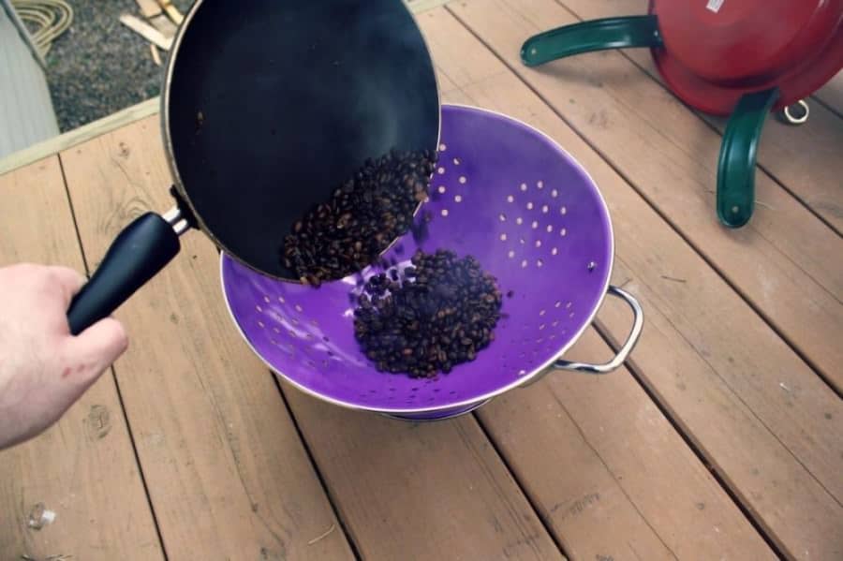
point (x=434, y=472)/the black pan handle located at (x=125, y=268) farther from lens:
point (x=434, y=472)
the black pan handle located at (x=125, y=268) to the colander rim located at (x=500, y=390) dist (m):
0.245
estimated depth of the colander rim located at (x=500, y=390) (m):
0.566
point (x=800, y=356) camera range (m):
0.741
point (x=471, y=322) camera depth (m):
0.702
